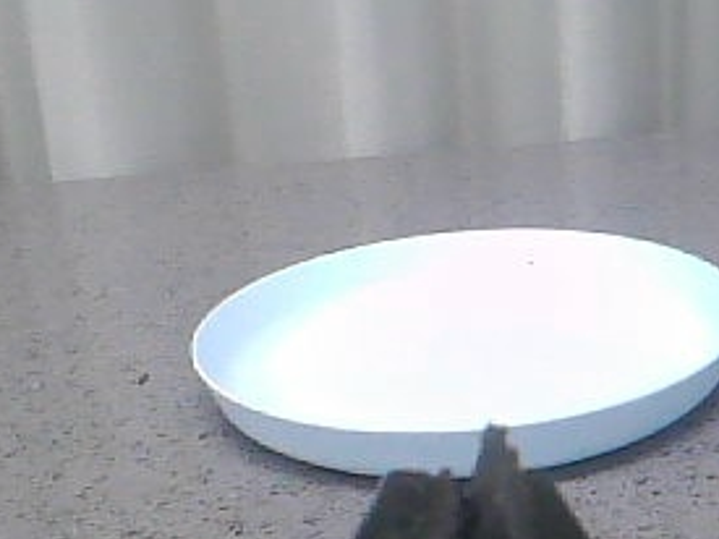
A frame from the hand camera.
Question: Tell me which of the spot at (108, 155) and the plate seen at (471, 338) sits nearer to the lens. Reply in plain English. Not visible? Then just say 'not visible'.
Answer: That's the plate seen at (471, 338).

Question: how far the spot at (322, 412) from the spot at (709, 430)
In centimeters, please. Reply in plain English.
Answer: Estimated: 12.3 centimeters.

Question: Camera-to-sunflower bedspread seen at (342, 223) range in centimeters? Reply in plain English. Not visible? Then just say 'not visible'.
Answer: not visible

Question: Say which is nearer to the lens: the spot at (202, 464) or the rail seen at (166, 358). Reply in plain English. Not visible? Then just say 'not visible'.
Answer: not visible

